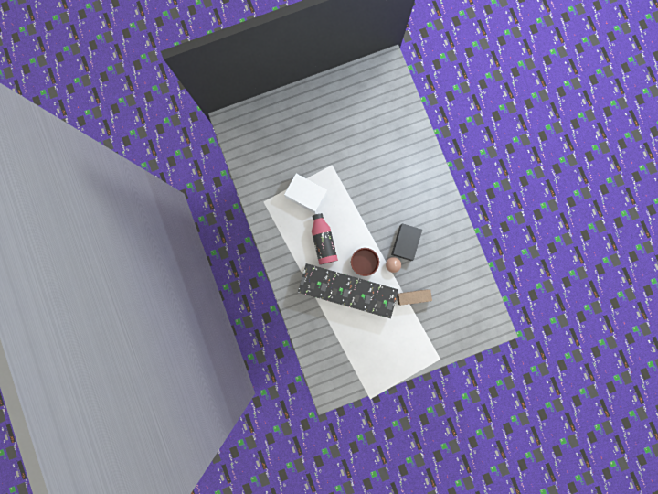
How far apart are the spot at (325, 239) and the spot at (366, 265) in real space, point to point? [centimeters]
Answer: 14.3
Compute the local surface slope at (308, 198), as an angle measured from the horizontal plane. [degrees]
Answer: 0
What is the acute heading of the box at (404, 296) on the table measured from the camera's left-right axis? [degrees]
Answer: 8
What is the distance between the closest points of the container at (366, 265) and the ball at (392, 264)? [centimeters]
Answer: 1.9
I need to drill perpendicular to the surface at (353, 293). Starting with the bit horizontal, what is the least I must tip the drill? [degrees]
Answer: 90
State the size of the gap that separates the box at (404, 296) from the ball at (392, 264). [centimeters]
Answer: 5.8
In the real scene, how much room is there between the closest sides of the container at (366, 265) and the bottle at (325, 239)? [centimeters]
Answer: 3.5
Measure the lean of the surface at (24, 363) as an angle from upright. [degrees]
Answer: 0
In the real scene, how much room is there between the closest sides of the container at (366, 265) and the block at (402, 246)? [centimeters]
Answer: 4.0
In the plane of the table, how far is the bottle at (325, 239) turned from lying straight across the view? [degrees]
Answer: 77
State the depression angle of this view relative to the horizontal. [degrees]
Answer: 85
